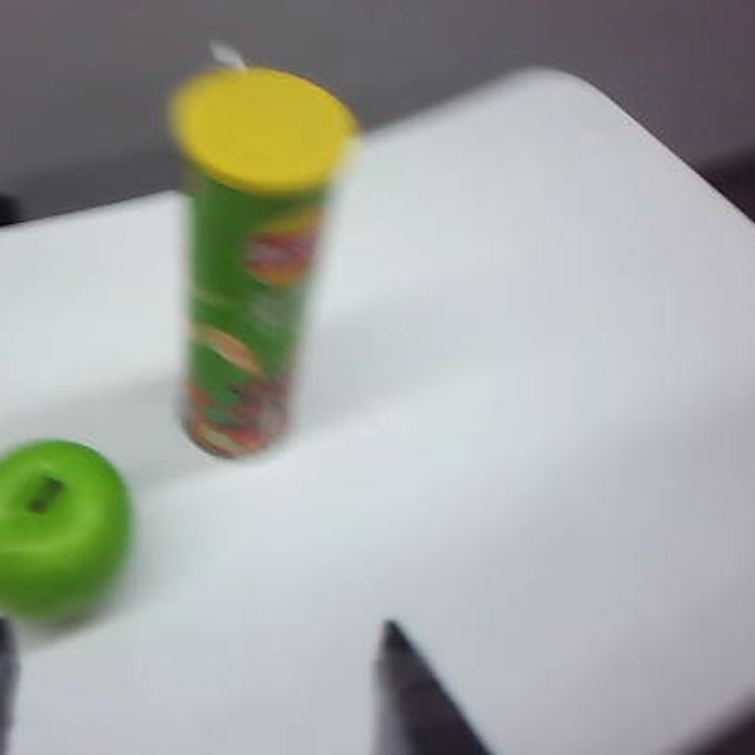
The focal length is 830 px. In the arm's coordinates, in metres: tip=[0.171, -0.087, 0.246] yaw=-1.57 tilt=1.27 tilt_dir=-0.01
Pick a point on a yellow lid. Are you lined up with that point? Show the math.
Yellow lid: pixel (263, 130)
Spot straight below the gripper: below the image
Offset right in the image ~ 0.005 m
Offset up in the image ~ 0.237 m
Image right, in the arm's axes = (cos(yaw), sin(yaw)) = (cos(-1.57), sin(-1.57)) = (0.001, -1.000)
Image up, in the arm's axes = (-sin(yaw), cos(yaw)) = (1.000, 0.001)
Move = offset right * image right + offset up * image up = 0.005 * (0.001, -1.000) + 0.237 * (1.000, 0.001) = (0.237, -0.005) m
Target = tip + move = (0.171, -0.087) + (0.237, -0.005) = (0.408, -0.092) m
Distance to move = sqrt(0.237**2 + (-0.005)**2) = 0.237 m
Lined up (within 0.02 m)? 0.237 >= 0.02, so no
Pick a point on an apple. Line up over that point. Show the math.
Apple: pixel (44, 522)
Spot straight below the gripper: below the image
Offset right in the image ~ -0.079 m
Offset up in the image ~ 0.144 m
Image right, in the arm's axes = (cos(yaw), sin(yaw)) = (cos(-1.57), sin(-1.57)) = (0.001, -1.000)
Image up, in the arm's axes = (-sin(yaw), cos(yaw)) = (1.000, 0.001)
Move = offset right * image right + offset up * image up = -0.079 * (0.001, -1.000) + 0.144 * (1.000, 0.001) = (0.144, 0.079) m
Target = tip + move = (0.171, -0.087) + (0.144, 0.079) = (0.315, -0.008) m
Distance to move = sqrt(0.144**2 + 0.079**2) = 0.164 m
Lined up before moving (within 0.02 m)? 0.164 >= 0.02, so no
